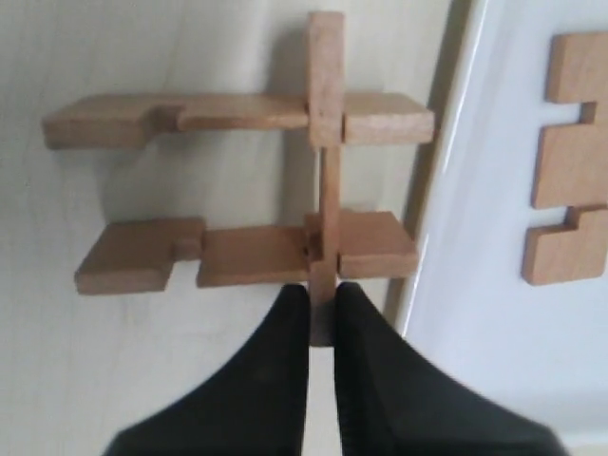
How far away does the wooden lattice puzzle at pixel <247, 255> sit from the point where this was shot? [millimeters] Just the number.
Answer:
118
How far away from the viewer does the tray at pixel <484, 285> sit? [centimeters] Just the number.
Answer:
15.6
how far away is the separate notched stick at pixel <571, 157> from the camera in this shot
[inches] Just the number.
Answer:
5.5
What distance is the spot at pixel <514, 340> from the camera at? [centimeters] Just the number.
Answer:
16.9
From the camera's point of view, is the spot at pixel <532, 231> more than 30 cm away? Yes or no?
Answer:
No.
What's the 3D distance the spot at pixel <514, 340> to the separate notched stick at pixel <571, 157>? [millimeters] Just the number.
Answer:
69
